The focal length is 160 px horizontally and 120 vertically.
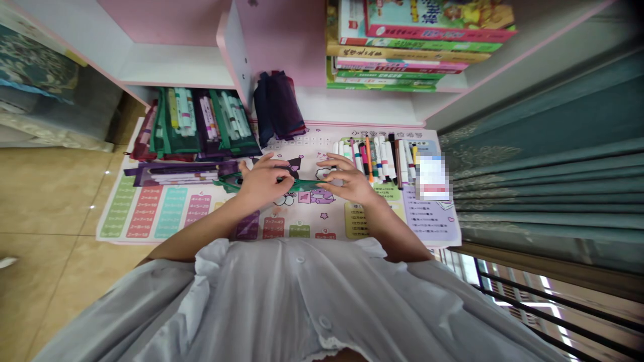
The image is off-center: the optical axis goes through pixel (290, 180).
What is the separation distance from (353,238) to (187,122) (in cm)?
49.8

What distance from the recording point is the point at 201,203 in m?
0.363

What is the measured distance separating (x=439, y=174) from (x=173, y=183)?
2.154 feet

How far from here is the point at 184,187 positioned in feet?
1.209

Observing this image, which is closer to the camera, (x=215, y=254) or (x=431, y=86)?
(x=215, y=254)

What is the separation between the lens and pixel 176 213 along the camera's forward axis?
0.353 m

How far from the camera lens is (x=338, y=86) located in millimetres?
305

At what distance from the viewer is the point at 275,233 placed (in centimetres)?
35.2

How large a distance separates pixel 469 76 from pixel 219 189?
627mm

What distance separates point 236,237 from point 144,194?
9.86 inches

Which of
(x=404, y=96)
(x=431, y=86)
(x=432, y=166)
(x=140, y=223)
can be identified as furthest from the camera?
(x=404, y=96)

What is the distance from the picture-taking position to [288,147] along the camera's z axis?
1.343 ft

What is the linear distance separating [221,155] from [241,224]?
215 mm

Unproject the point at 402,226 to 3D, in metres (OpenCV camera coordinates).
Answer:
(0.217, 0.119, 0.302)

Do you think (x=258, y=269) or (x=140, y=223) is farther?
(x=140, y=223)

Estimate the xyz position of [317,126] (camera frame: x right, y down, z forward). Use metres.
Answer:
(0.072, -0.199, 0.430)

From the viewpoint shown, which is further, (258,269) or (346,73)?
(346,73)

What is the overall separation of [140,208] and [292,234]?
0.354 m

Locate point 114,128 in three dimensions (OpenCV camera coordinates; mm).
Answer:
(-1196, -468, 1052)

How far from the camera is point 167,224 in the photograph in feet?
1.135

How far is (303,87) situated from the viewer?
468 millimetres

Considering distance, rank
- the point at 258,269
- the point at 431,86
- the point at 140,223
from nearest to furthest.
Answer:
the point at 258,269 < the point at 431,86 < the point at 140,223

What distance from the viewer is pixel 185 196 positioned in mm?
364
